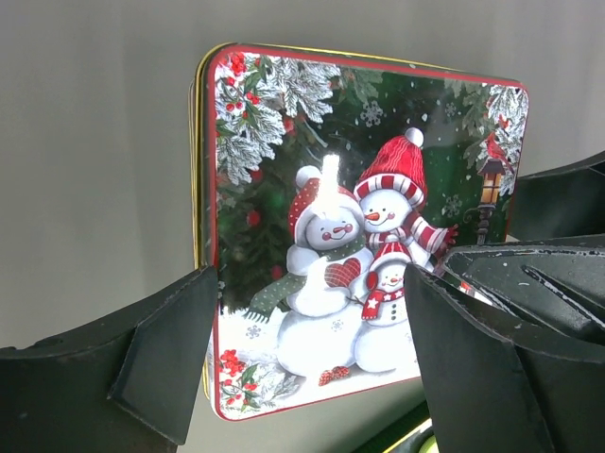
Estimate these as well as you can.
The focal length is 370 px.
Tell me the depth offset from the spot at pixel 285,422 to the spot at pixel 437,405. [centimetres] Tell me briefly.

Estimated -14.6 cm.

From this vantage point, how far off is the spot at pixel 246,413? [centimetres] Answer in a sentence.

It's roughly 17.6 cm from the lens.

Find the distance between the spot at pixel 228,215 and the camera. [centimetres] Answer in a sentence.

I'd estimate 15.0 cm.

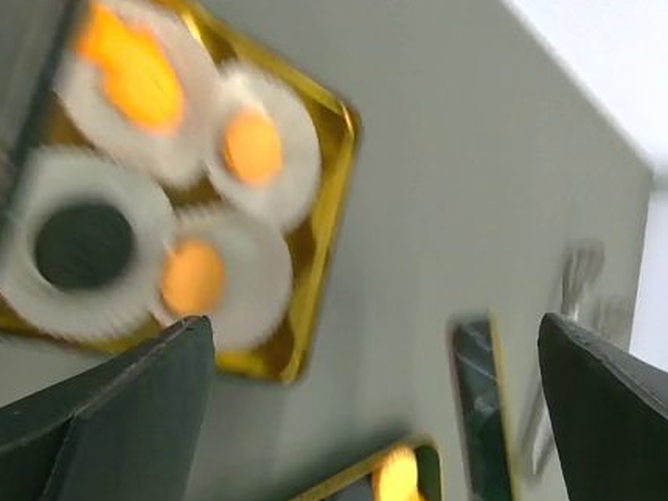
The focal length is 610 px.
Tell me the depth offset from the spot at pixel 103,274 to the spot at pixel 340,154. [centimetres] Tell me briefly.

Estimated 8.3 cm.

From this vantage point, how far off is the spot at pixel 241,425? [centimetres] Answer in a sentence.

It's roughly 38.2 cm from the lens.

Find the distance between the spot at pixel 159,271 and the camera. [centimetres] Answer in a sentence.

I'd estimate 31.2 cm.

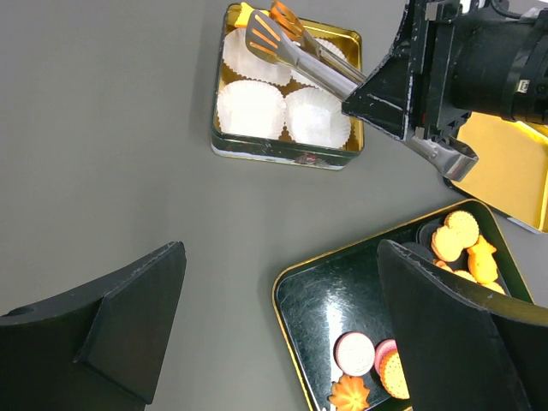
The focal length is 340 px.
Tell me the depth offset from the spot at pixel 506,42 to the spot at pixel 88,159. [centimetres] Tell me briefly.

Estimated 16.3 cm.

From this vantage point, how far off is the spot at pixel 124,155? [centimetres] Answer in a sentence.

It's roughly 36.6 cm from the lens.

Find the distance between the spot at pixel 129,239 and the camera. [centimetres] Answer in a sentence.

I'd estimate 34.6 cm.

